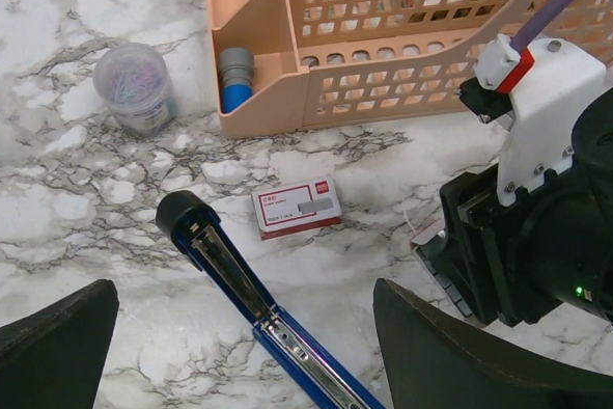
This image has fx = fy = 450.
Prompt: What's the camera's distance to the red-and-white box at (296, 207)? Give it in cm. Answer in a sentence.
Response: The z-distance from the camera to the red-and-white box at (296, 207) is 36.6cm.

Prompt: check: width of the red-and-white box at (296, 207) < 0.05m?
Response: Yes

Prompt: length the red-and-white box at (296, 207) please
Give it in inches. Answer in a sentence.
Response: Physically, the red-and-white box at (296, 207) is about 2.7in in length.

